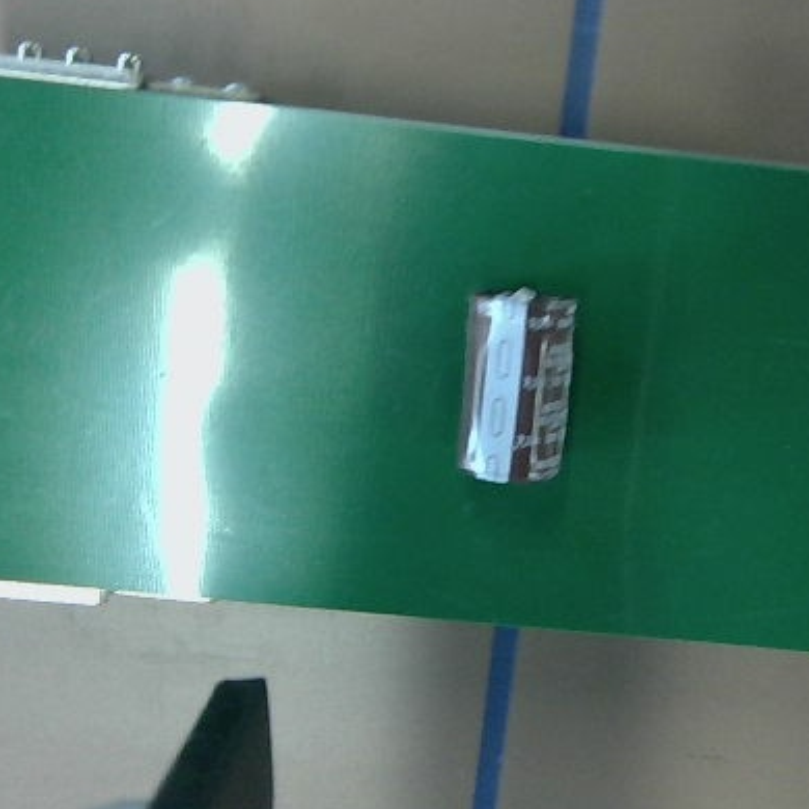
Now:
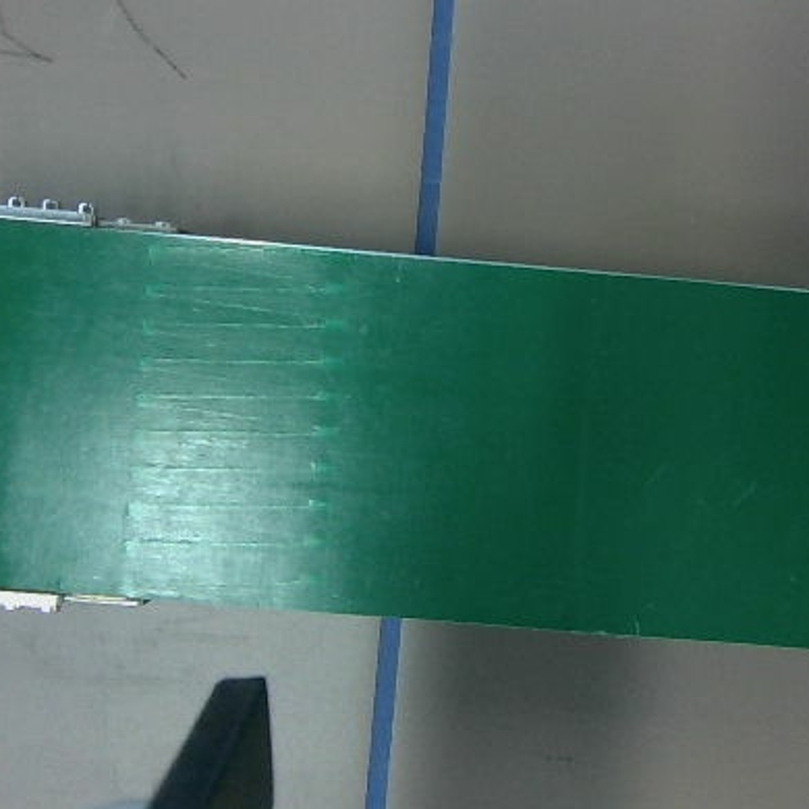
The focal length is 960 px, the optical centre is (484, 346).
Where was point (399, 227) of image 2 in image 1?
[541, 95]
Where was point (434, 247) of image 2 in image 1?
[585, 125]
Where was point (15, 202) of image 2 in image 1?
[28, 50]
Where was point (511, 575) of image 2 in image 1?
[698, 577]
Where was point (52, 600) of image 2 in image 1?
[97, 592]
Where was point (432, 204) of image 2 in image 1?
[588, 63]
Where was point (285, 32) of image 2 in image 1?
out of view
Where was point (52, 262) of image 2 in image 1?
[80, 139]
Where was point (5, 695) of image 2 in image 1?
[40, 672]
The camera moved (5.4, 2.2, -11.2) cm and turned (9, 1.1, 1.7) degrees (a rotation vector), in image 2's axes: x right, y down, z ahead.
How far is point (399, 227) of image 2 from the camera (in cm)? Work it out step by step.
Same point in image 1: (541, 95)
Lens distortion: small
With the camera's turn undone = (541, 95) rotated by (-9, -1.1, -1.7) degrees = (516, 250)
Disparity in x = 516 - 399 = 117 px
Pixels from centre = 516 - 484 = 32 px
Depth = (focal length * move right - pixels from centre * move ahead) / disparity = (960 * 5.4 - 32 * (-11.2)) / 117 = (5184 - (-358.4)) / 117 = 5542.4 / 117 = 47.4 cm
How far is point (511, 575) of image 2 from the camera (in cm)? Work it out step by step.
Same point in image 1: (698, 577)
Lens distortion: small
With the camera's turn undone = (698, 577) rotated by (-9, -1.1, -1.7) degrees = (699, 736)
Disparity in x = 699 - 511 = 188 px
Pixels from centre = 699 - 484 = 215 px
Depth = (focal length * move right - pixels from centre * move ahead) / disparity = (960 * 5.4 - 215 * (-11.2)) / 188 = (5184 - (-2408)) / 188 = 7592 / 188 = 40.4 cm
